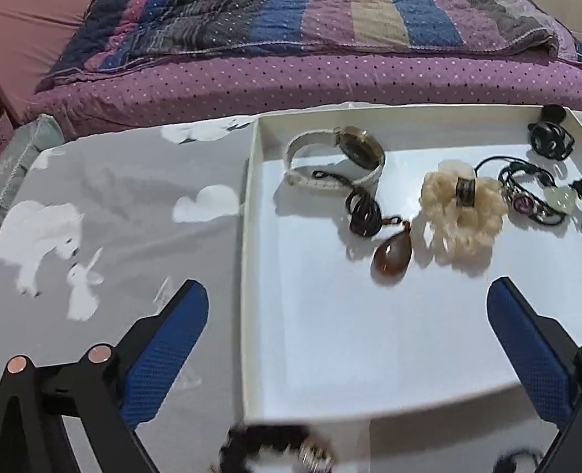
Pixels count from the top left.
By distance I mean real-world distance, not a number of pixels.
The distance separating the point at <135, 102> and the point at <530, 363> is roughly 1129 mm.
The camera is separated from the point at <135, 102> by 946 mm.
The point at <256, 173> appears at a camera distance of 267 mm.
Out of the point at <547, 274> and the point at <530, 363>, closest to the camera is the point at <530, 363>.
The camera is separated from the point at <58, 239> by 283 mm.
